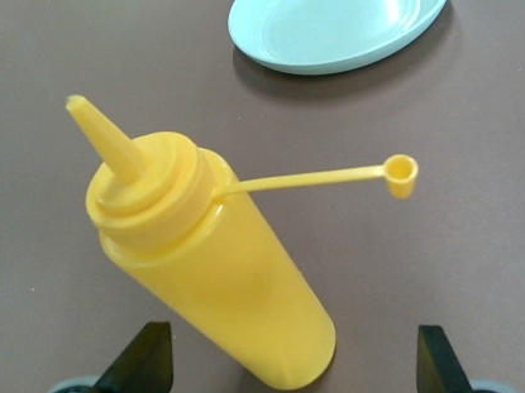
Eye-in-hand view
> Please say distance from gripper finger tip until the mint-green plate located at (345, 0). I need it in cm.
From the fingertips, the distance to the mint-green plate located at (345, 0) comes to 35.2 cm.
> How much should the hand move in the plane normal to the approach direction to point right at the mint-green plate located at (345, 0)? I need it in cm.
To line the gripper up with the mint-green plate located at (345, 0) in its own frame, it should move 2.7 cm to the right and 17.5 cm up.
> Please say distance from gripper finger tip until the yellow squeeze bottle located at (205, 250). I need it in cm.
From the fingertips, the distance to the yellow squeeze bottle located at (205, 250) comes to 4.6 cm.
